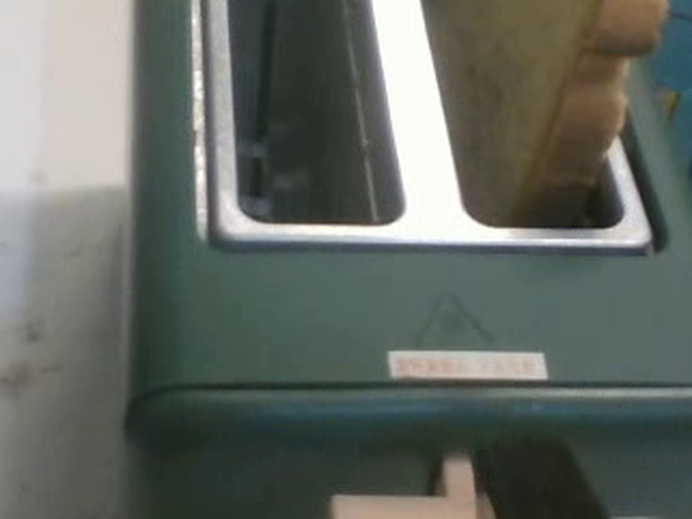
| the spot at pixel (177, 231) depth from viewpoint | 26.3 cm |
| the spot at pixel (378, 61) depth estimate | 30.7 cm |
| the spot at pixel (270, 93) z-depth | 40.9 cm |
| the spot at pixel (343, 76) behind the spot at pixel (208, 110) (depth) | 5.7 cm |
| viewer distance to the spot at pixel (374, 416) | 24.2 cm |
